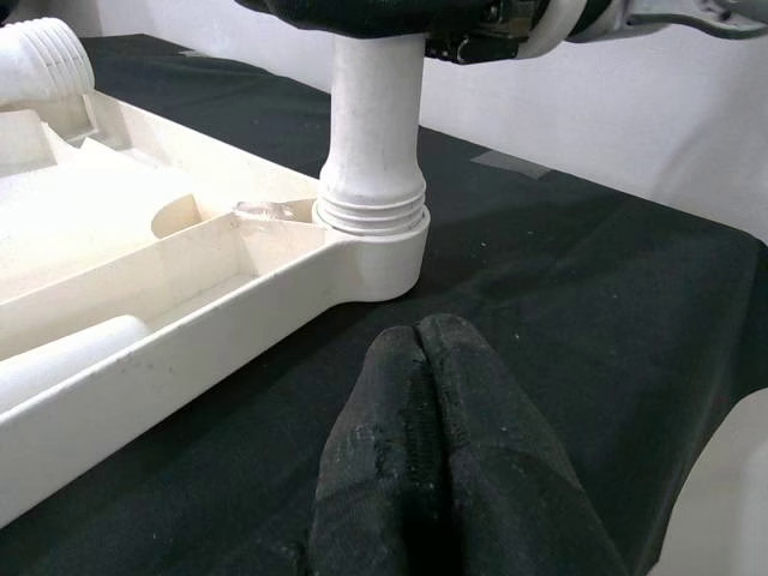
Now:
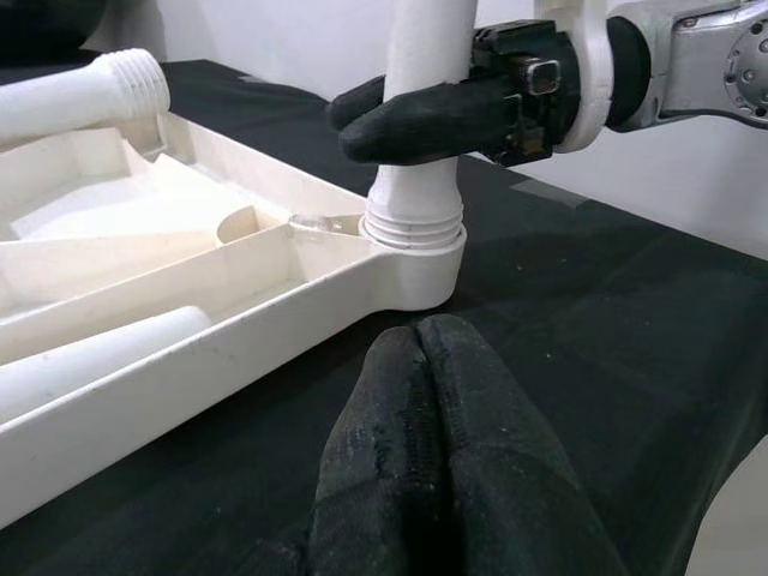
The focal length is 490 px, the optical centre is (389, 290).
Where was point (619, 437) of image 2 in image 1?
[596, 419]
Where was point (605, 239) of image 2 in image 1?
[568, 210]
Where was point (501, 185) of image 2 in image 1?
[461, 158]
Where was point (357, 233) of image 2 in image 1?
[310, 220]
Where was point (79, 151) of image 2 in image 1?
out of view
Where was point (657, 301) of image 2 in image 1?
[623, 272]
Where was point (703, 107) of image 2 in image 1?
moved
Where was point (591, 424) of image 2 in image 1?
[566, 407]
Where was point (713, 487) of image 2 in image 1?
[691, 464]
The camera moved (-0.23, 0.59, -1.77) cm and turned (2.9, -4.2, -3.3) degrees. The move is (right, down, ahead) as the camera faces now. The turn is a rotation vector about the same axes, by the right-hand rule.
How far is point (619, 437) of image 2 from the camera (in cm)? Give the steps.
Same point in image 1: (596, 419)
Lens distortion: small
Without the rotation = (596, 419) rotated by (-2.9, 4.2, 3.3) degrees = (634, 464)
Shift in y = 464 - 437 = 27 px
Pixels from centre = 464 - 290 = 174 px
Depth = (focal length × move down - pixels from centre × move ahead) / shift = (490 × 0.59 - 174 × (-1.77)) / 27 = (289.1 - (-307.98)) / 27 = 597.08 / 27 = 22.1 cm
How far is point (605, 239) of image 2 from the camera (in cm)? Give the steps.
Same point in image 1: (568, 210)
Lens distortion: small
Without the rotation = (568, 210) rotated by (-2.9, 4.2, 3.3) degrees = (612, 245)
Shift in x = 612 - 605 = 7 px, too small to triangulate
Estimated depth ≈ 37.9 cm
